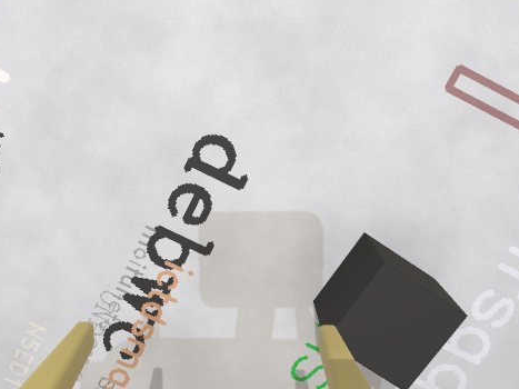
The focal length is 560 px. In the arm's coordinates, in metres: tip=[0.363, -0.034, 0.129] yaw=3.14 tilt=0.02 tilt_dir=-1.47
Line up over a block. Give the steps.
Block: at (388, 311)
Where the gripper would land: (225, 210)
Error right in the picture ≈ 0.076 m
Error up in the picture ≈ -0.035 m
Picture right, in the arm's axes = (cos(yaw), sin(yaw)) = (cos(3.14), sin(3.14)) = (-1.000, 0.002)
Picture up, in the arm's axes = (-sin(yaw), cos(yaw)) = (-0.002, -1.000)
Move = error right × picture right + error up × picture up = 0.076 × (-1.000, 0.002) + (-0.035) × (-0.002, -1.000) = (-0.076, 0.035) m
New position = tip + move = (0.363, -0.034) + (-0.076, 0.035) = (0.287, 0.001) m
Distance to move = √((-0.076)² + 0.035²) = 0.084 m
Lined up before the move (within 0.02 m)? 0.084 ≥ 0.02, so no
